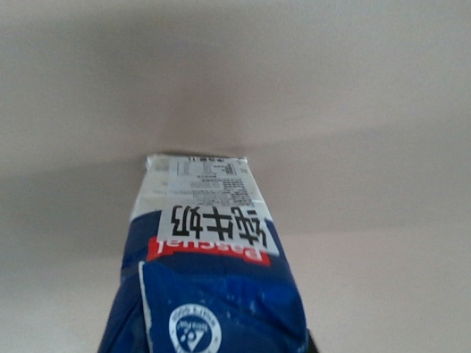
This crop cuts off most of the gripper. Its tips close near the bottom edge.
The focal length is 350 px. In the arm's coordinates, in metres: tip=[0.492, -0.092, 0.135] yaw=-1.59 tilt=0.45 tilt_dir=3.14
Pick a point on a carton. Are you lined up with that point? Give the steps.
Carton: pixel (203, 285)
Going straight down, the gripper lands at: (219, 195)
Error right in the image ≈ -0.001 m
Error up in the image ≈ 0.049 m, after correcting for the viewing angle (in raw pixels, the point is below the landing spot)
Image right, in the arm's axes = (cos(yaw), sin(yaw)) = (cos(-1.59), sin(-1.59)) = (-0.019, -1.000)
Image up, in the arm's axes = (-sin(yaw), cos(yaw)) = (1.000, -0.019)
Move = error right × image right + error up × image up = -0.001 × (-0.019, -1.000) + 0.049 × (1.000, -0.019) = (0.049, 0.000) m
New position = tip + move = (0.492, -0.092) + (0.049, 0.000) = (0.541, -0.092) m
Distance to move = √(0.049² + 0.000²) = 0.049 m
Lined up (within 0.02 m)? 0.049 ≥ 0.02, so no
